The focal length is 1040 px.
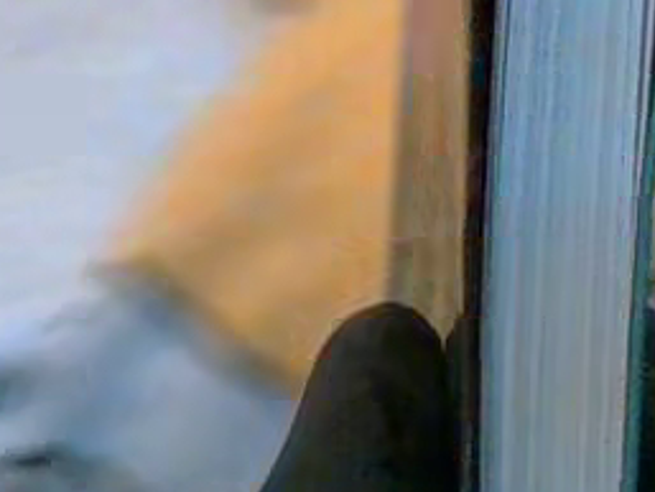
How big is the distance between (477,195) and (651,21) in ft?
0.049

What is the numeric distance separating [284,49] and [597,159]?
0.331 metres

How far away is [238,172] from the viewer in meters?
0.366

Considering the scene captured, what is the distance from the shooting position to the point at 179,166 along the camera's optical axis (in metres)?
0.378

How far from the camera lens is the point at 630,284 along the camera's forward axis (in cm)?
6.2

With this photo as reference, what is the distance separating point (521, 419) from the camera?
0.062 metres

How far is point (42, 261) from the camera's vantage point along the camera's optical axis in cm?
43.7

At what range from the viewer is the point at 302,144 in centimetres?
35.6

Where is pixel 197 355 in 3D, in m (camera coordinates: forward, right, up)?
(0.363, -0.045, -0.038)

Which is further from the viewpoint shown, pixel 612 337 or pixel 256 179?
pixel 256 179

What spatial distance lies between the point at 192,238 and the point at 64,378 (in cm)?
6.7

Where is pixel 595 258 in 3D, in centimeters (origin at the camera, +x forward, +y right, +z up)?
(6.2, 1.6, -0.1)

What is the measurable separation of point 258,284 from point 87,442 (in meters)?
0.086

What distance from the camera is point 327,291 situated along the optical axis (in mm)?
338

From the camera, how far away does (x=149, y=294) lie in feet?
1.206

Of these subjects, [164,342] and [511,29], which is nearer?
[511,29]

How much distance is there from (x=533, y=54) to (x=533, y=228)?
1.0 centimetres

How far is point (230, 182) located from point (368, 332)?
0.936 ft

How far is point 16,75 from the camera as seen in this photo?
576 mm

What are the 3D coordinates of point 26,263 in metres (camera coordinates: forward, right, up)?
(0.440, -0.123, -0.008)
